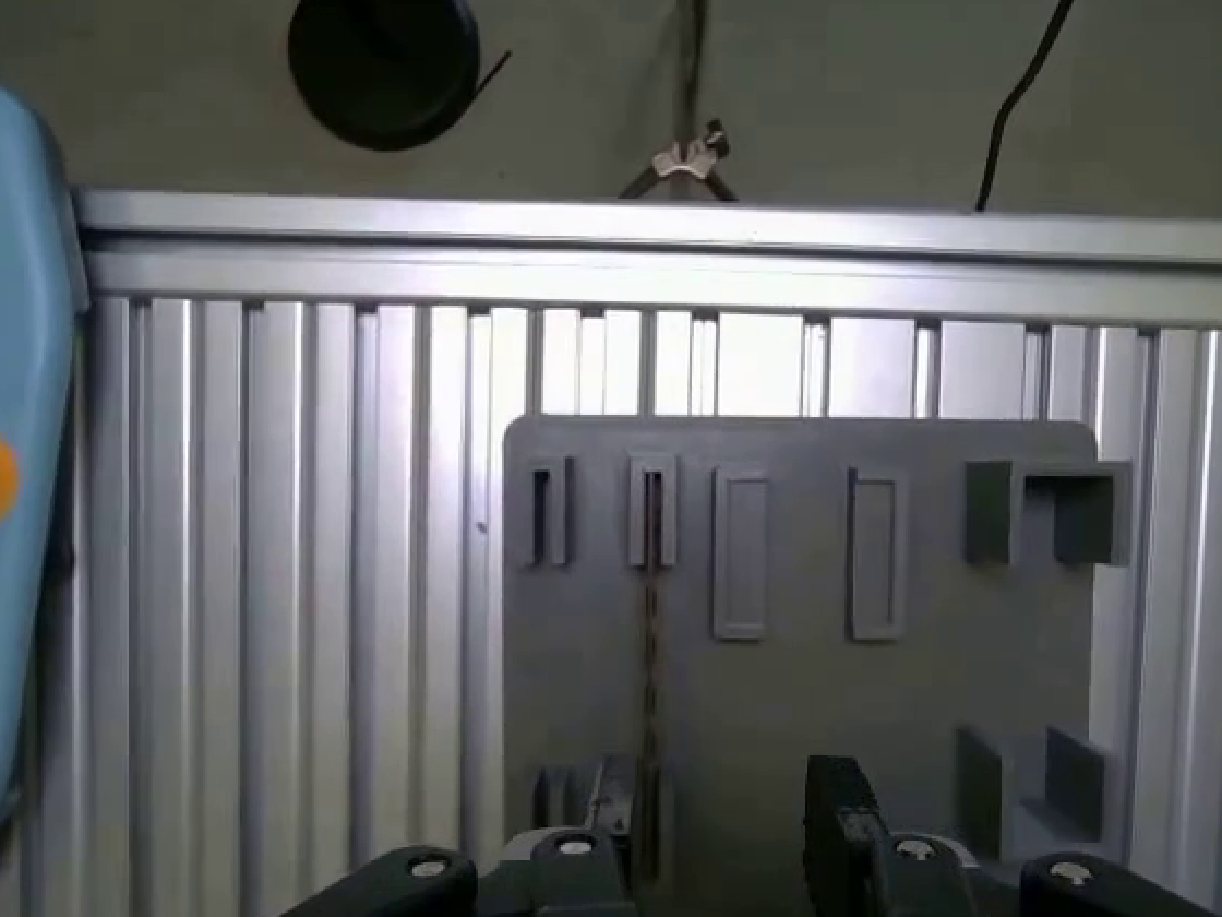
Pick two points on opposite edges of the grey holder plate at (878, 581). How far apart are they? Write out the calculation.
Actual size ≈ 20.4 cm
Edge pixels: (504, 711), (1085, 718)
Size in pixels = √((1085 - 504)² + (718 - 711)²) = 581 px
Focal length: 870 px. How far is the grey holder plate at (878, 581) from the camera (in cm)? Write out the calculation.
Distance from the camera = focal length · actual size / size in pixels = 870 · 20.4 / 581 = 30.5 cm
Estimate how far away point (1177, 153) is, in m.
1.072
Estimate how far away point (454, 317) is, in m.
0.302
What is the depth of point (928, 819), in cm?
30.3
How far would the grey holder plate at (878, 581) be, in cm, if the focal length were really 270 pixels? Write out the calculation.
Distance from the camera = focal length · actual size / size in pixels = 270 · 20.4 / 581 = 9.5 cm
